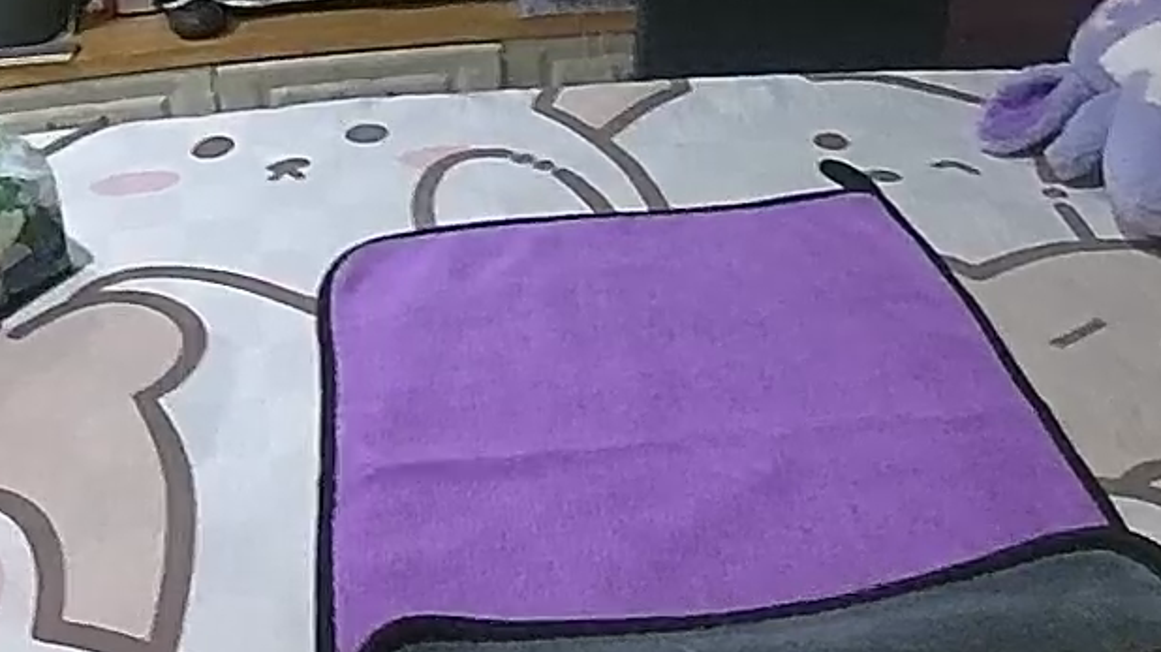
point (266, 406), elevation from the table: 0.0 inches
